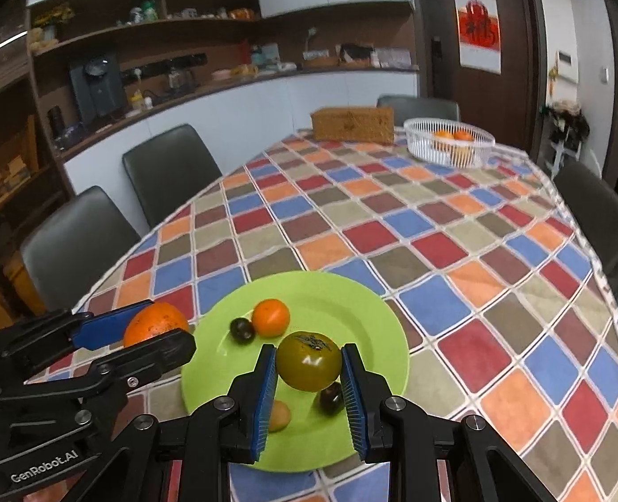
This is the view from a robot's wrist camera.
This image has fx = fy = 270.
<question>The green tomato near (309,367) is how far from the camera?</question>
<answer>approximately 10.4 cm</answer>
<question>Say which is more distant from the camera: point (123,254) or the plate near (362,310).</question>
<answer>point (123,254)</answer>
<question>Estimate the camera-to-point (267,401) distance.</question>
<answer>approximately 8.6 cm</answer>
